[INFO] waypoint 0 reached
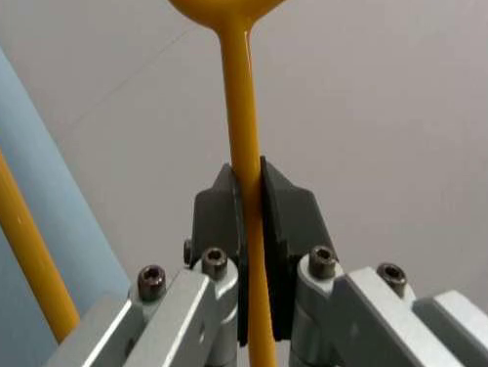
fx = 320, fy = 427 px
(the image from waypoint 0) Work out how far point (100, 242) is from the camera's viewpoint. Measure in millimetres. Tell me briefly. 485 millimetres.
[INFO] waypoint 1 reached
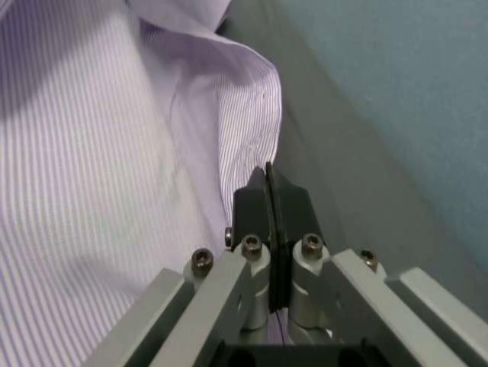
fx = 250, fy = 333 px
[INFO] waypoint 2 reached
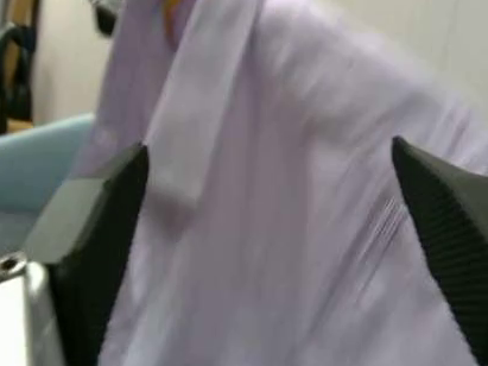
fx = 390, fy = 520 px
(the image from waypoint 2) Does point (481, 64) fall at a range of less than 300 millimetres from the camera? no
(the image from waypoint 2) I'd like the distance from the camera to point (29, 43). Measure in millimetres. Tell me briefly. 2648 millimetres.
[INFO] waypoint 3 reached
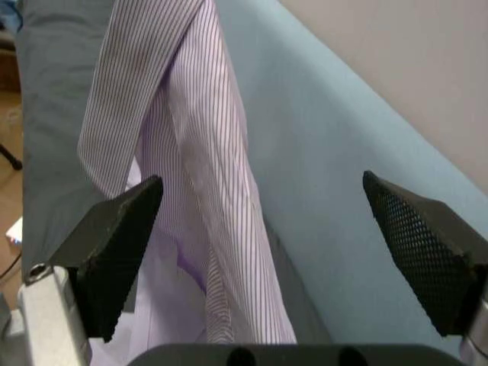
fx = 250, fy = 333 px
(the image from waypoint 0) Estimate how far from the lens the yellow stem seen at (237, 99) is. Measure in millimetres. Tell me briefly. That's 115 millimetres.
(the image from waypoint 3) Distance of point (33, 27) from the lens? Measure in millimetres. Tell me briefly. Its depth is about 858 millimetres.
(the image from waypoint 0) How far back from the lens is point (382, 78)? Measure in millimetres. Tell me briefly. The camera is 647 millimetres from point (382, 78).
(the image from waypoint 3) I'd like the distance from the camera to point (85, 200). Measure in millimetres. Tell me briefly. Depth: 575 millimetres.
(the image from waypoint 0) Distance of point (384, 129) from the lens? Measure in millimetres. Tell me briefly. Depth: 643 millimetres.
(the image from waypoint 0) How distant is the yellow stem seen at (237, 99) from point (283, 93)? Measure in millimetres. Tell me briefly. Around 497 millimetres.
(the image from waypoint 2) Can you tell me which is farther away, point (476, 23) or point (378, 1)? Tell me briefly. Point (378, 1) is further.
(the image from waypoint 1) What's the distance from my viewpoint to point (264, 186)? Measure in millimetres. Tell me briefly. 126 millimetres.
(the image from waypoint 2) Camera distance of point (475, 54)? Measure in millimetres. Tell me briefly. Estimated at 580 millimetres.
